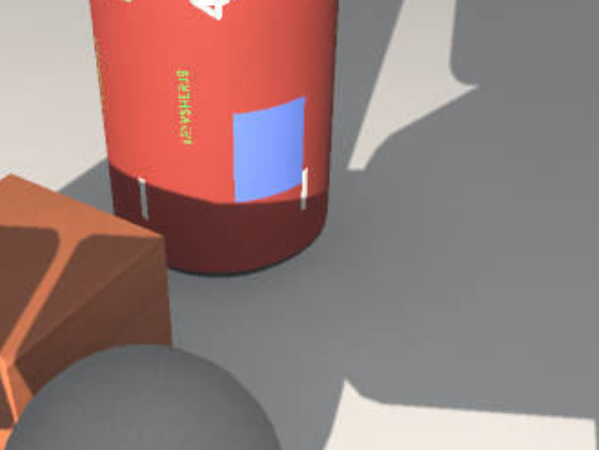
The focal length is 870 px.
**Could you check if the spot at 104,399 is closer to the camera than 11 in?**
yes

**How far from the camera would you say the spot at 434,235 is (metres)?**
Somewhere near 0.217 m.

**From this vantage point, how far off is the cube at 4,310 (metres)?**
The depth is 0.133 m.

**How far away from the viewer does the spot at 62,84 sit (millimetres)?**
Roughly 279 mm from the viewpoint.

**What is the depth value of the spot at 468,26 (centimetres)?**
31.9 cm, roughly.

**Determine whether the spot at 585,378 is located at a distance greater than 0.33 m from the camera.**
no

